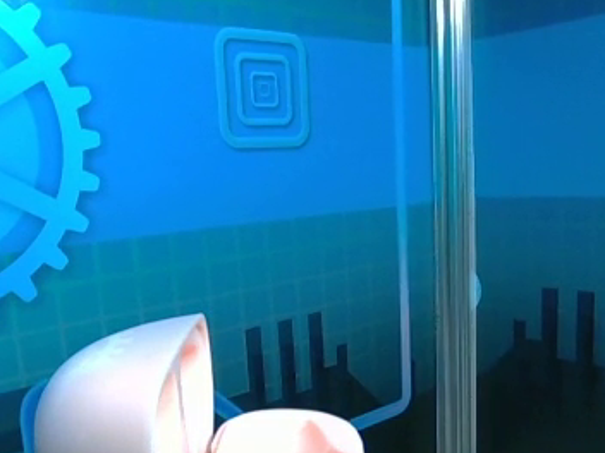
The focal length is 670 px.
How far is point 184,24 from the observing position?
2.059 ft

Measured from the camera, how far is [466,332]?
865 millimetres

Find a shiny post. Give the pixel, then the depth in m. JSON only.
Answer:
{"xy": [449, 187], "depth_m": 0.853}

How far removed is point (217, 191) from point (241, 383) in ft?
0.645

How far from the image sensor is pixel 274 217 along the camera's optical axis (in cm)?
70.1

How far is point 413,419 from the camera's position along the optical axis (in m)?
0.859

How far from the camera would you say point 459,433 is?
88.1 centimetres

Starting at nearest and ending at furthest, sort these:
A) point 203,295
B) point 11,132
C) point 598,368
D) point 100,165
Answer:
point 11,132 → point 100,165 → point 203,295 → point 598,368

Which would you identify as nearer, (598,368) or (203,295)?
(203,295)

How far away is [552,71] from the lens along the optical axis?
770 mm

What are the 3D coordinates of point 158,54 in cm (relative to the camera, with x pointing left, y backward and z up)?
(12.9, -61.0, 15.3)

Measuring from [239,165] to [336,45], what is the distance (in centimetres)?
18.9

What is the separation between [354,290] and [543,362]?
25.1cm

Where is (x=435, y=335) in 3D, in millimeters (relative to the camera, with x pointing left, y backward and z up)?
(-176, -882, -145)

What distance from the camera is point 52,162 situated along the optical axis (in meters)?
0.546

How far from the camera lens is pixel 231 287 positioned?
66.5cm

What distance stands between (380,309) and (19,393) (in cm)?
43.3

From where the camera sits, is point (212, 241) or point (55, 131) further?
point (212, 241)
